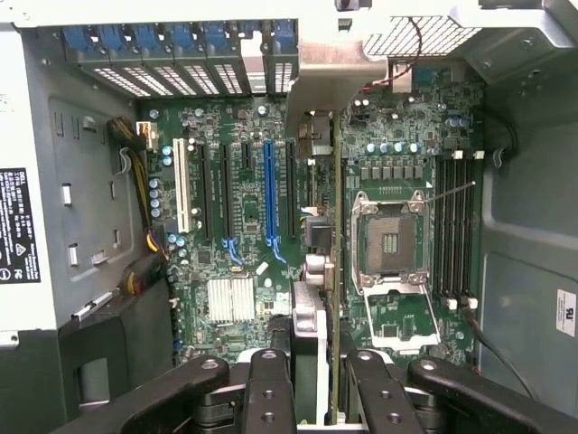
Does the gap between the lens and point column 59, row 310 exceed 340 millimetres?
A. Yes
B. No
B.
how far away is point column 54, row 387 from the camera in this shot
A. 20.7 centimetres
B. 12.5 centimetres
A.
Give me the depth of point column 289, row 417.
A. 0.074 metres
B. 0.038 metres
A.
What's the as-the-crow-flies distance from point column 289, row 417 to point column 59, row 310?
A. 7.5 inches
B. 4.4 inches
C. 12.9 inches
A.
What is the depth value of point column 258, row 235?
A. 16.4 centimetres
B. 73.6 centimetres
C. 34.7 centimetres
C.
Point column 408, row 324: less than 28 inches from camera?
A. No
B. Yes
B.
